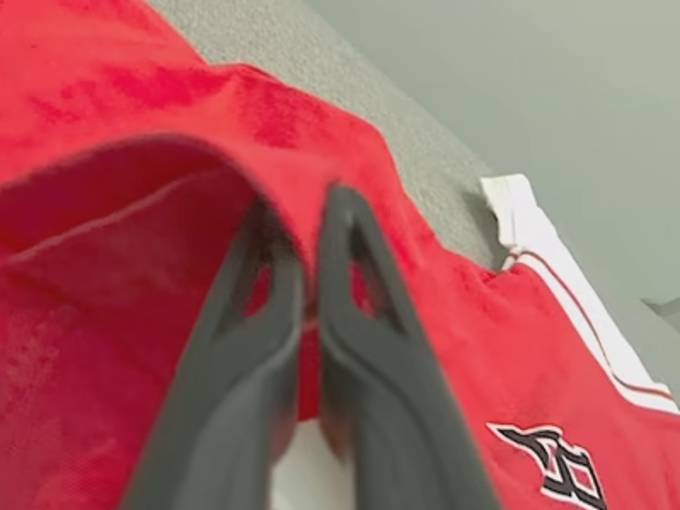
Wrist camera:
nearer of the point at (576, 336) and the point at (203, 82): the point at (203, 82)
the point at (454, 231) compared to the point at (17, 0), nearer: the point at (17, 0)
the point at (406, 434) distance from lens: 7.3 cm
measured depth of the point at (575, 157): 80.9 cm
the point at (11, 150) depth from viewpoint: 18.1 cm
